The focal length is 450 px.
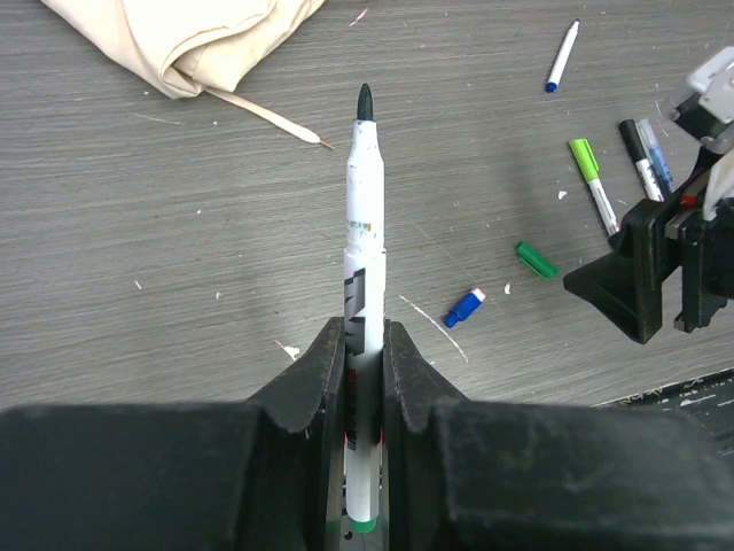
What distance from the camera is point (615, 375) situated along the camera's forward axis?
1.310ft

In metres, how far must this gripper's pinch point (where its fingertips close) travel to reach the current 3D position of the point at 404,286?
0.221

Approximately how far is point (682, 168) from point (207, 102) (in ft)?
1.492

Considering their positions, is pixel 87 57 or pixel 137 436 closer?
pixel 137 436

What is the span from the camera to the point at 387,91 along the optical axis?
15.24 inches

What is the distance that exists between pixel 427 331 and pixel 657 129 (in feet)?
1.049

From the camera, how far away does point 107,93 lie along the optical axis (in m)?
0.338

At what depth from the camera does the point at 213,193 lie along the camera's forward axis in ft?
1.131

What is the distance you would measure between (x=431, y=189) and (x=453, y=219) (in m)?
0.032

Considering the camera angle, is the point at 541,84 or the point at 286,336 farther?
the point at 541,84

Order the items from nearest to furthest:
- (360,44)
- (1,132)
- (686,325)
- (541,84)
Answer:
1. (686,325)
2. (1,132)
3. (360,44)
4. (541,84)

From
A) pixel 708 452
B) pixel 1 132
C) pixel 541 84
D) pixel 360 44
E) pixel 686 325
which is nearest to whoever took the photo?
pixel 708 452

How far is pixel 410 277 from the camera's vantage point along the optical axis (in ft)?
1.214

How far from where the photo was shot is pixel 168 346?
0.324 meters

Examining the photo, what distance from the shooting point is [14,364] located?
0.989ft

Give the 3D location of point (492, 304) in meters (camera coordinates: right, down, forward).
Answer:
(0.107, 0.023, 0.382)

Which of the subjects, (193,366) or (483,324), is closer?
(193,366)

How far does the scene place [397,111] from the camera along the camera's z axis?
15.23 inches

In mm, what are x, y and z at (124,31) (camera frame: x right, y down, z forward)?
(-172, -174, 315)

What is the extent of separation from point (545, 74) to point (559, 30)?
2.06 inches

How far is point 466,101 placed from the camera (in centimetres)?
40.3

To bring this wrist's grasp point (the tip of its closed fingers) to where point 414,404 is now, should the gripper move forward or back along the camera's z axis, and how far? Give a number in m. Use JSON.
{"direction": "back", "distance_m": 0.070}

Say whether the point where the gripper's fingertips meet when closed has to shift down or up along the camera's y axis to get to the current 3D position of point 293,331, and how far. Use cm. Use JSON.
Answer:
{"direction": "down", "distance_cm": 2.4}

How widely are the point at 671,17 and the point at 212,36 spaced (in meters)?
0.470

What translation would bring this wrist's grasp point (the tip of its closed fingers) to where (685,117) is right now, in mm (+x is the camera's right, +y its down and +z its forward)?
(163, -98, 75)

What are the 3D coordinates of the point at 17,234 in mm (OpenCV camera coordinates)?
(-246, -30, 312)

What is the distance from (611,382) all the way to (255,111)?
0.385 metres
